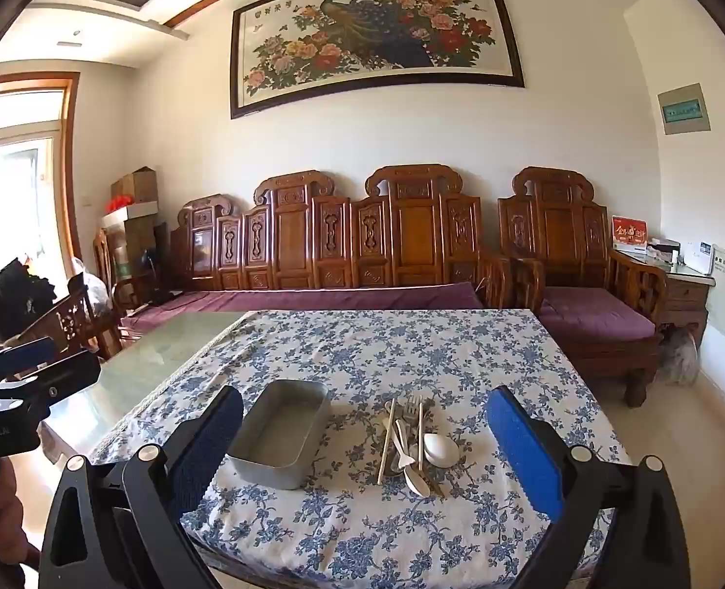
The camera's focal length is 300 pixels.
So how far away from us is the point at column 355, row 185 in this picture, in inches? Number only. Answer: 64.2
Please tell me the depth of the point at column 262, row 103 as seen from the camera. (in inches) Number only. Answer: 61.1
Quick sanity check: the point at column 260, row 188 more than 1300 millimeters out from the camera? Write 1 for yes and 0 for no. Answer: 1
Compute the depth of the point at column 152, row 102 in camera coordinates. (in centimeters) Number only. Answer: 169.1
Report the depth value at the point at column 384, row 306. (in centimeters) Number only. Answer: 131.4
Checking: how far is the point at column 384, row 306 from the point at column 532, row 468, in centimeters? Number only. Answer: 124.4
